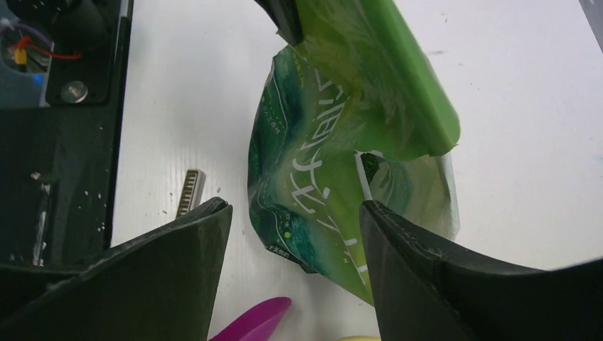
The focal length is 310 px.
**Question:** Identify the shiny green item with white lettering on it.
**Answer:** It is a plastic bag or food packet.

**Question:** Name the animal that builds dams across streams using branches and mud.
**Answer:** The beaver

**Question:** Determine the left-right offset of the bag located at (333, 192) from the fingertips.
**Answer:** right by 2.1 cm

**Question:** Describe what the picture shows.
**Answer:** Dark gripper fingers are in front of a shiny green bag with white lettering on a white surface, with a purple object nearby and dark equipment at the left.

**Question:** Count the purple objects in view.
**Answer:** One

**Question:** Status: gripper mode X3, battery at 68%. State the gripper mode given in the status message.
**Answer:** X3

